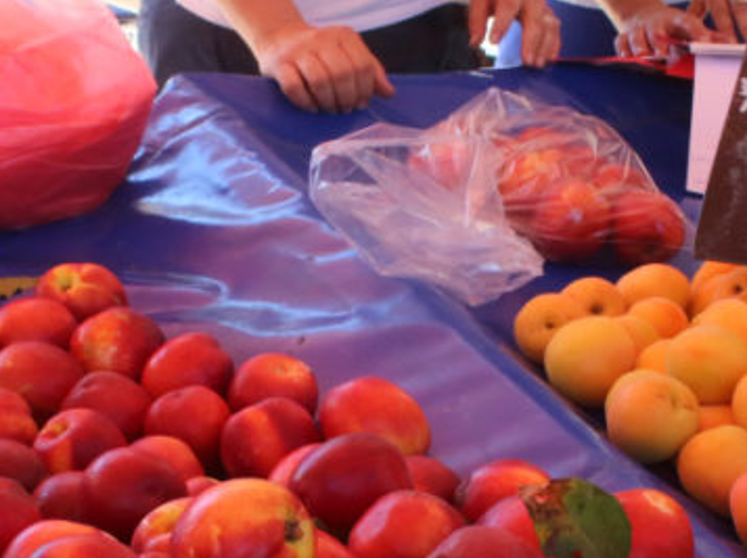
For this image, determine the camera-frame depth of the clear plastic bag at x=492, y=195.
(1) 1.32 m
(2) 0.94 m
1
